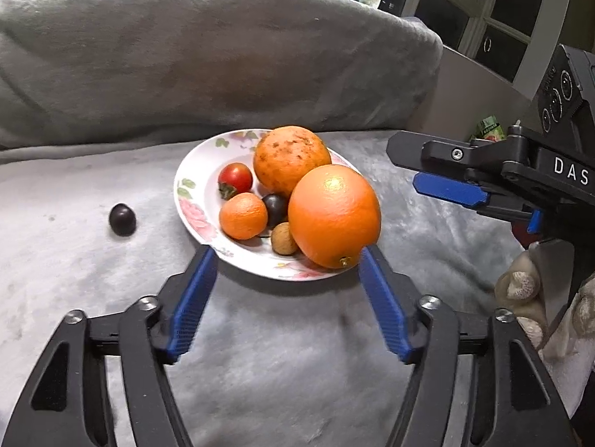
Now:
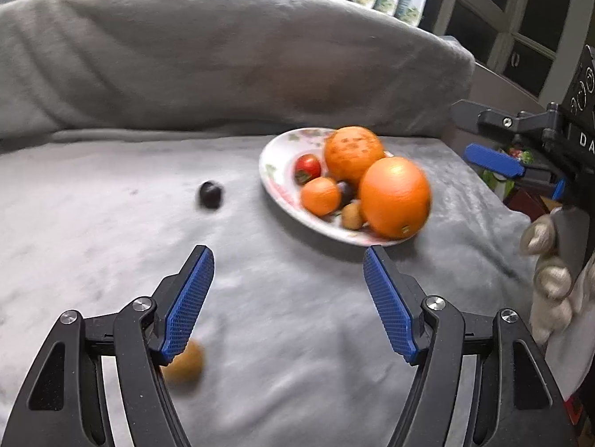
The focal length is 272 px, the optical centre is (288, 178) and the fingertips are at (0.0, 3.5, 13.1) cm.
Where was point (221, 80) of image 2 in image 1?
[138, 83]
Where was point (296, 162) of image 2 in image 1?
[221, 174]
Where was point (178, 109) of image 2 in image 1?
[97, 119]
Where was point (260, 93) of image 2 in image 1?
[182, 94]
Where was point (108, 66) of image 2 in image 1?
[23, 81]
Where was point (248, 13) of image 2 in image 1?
[162, 4]
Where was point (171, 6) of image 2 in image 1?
[78, 8]
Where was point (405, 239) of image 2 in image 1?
[349, 267]
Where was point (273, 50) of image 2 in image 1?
[193, 42]
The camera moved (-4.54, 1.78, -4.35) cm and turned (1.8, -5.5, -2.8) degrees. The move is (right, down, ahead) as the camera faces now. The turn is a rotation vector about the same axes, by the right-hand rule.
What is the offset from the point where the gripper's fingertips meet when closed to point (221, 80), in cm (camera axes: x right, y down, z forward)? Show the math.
Match in image 1: (138, 83)
Lens distortion: too large to triangulate
Depth by eye ~ 28.5 cm
Right of the camera ~ -7.5 cm
Down from the camera ~ -11.0 cm
Offset = (right, down, depth) - fingertips = (-7.5, -11.0, 28.5) - (0.0, 3.5, 13.1) = (-7.5, -14.5, 15.4) cm
Between the fingers? no
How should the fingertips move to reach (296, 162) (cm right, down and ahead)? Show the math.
Match in image 1: (221, 174)
Lens distortion: small
With the camera's turn undone = (221, 174) rotated by (-1.8, 5.5, 2.8) degrees = (248, 180)
Shift in x = 248 - 296 = -48 px
Pixels from centre = 248 - 288 = -40 px
Depth = (focal length * move right - pixels from centre * move ahead) / shift = (272 * (-4.54) - (-40) * (-4.35)) / (-48) = (-1234.88 - 174) / (-48) = -1408.88 / (-48) = 29.4 cm
Right of the camera = (x - centre x) * depth / focal length = (296 - 288) * 29.4 / 272 = 0.9 cm
Down from the camera = (y - centre y) * depth / focal length = (162 - 178) * 29.4 / 272 = -1.7 cm
Offset = (right, down, depth) - fingertips = (0.9, -1.7, 29.4) - (0.0, 3.5, 13.1) = (0.9, -5.2, 16.3) cm
Between the fingers? no
